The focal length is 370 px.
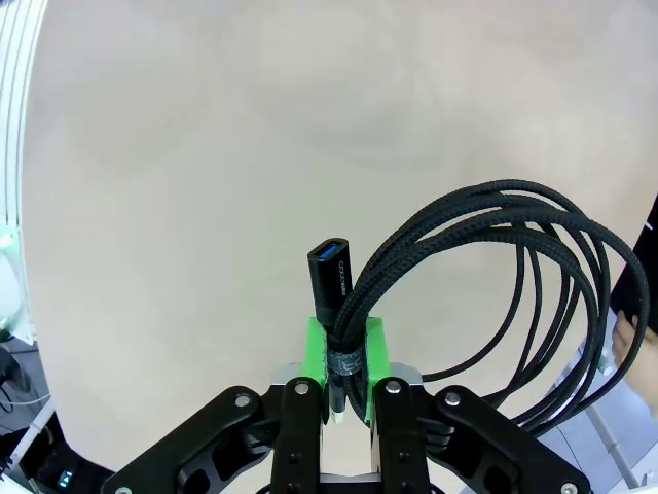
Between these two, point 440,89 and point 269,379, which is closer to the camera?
point 440,89

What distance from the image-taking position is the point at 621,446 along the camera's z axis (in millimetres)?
1148

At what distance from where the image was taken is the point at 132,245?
0.292 meters

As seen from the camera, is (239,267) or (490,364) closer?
(239,267)

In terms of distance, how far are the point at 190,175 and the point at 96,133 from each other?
0.317 feet

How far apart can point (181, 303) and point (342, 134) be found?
0.199m

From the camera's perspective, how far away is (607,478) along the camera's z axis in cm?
111.9

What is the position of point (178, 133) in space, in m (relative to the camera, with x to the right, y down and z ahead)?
(-0.115, -0.092, 0.256)

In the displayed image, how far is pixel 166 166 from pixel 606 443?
1.960 metres

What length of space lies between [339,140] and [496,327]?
21.5 centimetres

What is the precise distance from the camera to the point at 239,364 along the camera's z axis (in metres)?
0.337

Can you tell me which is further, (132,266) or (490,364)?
(490,364)

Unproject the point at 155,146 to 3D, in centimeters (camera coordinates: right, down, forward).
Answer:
(-13.6, -8.4, 25.9)

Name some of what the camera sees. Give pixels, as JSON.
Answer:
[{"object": "coiled black braided cable", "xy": [492, 279]}]

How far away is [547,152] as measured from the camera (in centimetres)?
25.1

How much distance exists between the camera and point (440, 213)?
124 millimetres

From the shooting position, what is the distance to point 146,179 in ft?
0.885

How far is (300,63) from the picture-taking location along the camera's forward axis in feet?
0.772
